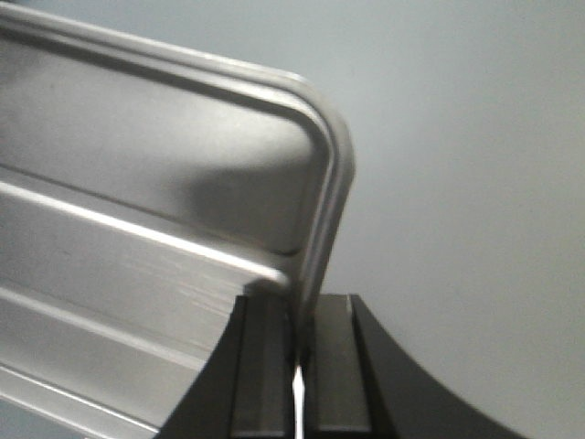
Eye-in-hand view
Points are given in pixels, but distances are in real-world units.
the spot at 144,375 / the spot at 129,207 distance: 54 mm
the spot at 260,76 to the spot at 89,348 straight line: 104 mm
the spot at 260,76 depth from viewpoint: 107 mm
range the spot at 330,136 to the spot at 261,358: 52 mm
